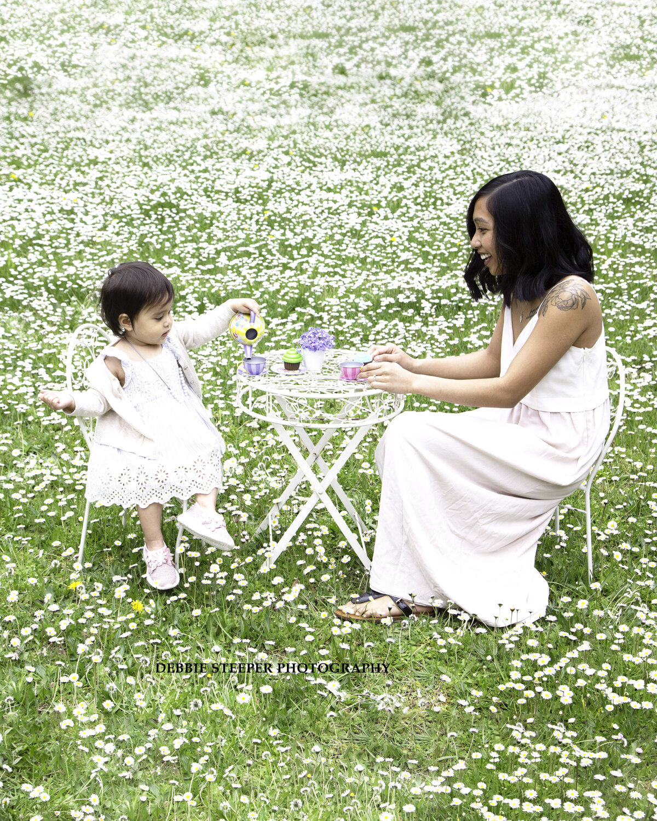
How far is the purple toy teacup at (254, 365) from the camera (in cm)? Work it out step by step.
Endpoints: (243, 365), (265, 365)
True size: about 10.5 cm
Size in pixels = 265 - 243 = 22 px
Focal length: about 790 px
Distance from the camera = focal length * true size / size in pixels = 790 * 10.5 / 22 = 377.0 cm
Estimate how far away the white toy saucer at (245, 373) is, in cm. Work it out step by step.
Endpoints: (236, 370), (266, 374)
True size: about 14.3 cm
Size in pixels = sqrt((266 - 236)^2 + (374 - 370)^2) = 30 px
Distance from the camera = focal length * true size / size in pixels = 790 * 14.3 / 30 = 376.6 cm
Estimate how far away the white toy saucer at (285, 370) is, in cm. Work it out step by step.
Endpoints: (270, 367), (306, 370)
True size: about 17.2 cm
Size in pixels = sqrt((306 - 270)^2 + (370 - 367)^2) = 36 px
Distance from the camera = focal length * true size / size in pixels = 790 * 17.2 / 36 = 377.4 cm
